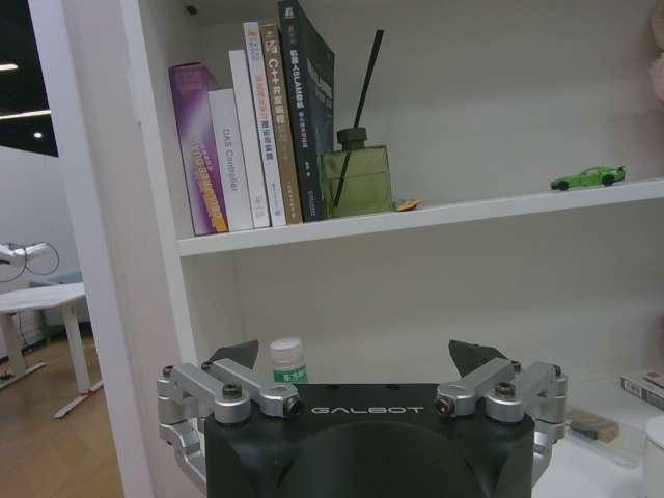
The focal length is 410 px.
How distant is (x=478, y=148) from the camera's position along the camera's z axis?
674mm

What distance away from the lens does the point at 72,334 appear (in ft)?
9.144

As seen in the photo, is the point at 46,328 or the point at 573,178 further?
the point at 46,328

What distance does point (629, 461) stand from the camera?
50.8 cm

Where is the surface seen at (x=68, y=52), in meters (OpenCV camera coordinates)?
(-0.425, -0.325, 0.649)

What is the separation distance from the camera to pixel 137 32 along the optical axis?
0.419 metres

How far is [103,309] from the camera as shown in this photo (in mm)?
698

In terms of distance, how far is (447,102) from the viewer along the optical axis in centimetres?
66.5

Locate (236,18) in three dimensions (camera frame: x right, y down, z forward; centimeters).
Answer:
(-15.2, -36.8, 63.0)

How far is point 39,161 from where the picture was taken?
4359 millimetres

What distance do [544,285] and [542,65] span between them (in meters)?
0.365

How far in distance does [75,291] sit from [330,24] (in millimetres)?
3213

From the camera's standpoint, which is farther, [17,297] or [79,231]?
[17,297]

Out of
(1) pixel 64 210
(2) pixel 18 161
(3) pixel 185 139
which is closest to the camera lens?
(3) pixel 185 139

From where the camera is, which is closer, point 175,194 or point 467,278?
point 175,194

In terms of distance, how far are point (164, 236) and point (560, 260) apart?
0.629 meters

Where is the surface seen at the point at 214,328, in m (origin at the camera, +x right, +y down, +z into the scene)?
(-0.159, 0.098, 0.540)

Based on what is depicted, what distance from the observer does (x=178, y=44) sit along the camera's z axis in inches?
20.91

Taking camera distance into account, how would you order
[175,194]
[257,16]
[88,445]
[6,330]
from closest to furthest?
[175,194] < [257,16] < [88,445] < [6,330]

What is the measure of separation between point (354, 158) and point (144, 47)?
0.272 m

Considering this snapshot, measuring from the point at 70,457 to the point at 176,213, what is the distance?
232.5 centimetres

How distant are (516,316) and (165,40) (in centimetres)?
67.2

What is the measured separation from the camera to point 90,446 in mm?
2174
